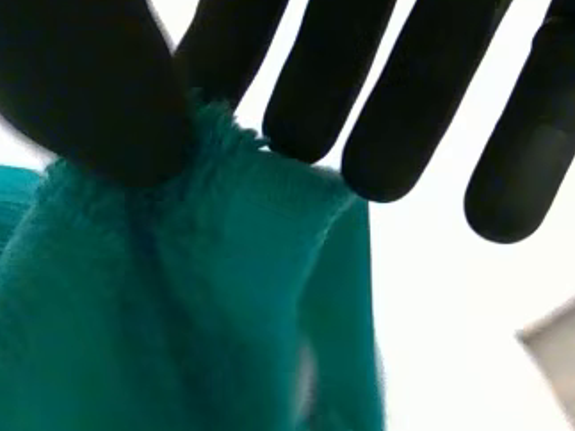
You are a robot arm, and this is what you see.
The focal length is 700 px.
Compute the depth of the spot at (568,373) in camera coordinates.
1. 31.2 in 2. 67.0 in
1. 31.2 in
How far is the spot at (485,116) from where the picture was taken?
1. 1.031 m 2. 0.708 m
2. 0.708 m
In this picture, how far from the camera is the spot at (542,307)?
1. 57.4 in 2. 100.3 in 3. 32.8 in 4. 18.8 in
3. 32.8 in
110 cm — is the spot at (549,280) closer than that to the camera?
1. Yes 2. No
1. Yes
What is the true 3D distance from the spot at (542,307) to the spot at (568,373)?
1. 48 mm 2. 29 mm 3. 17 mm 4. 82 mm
4. 82 mm
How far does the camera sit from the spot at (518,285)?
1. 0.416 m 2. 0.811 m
2. 0.811 m
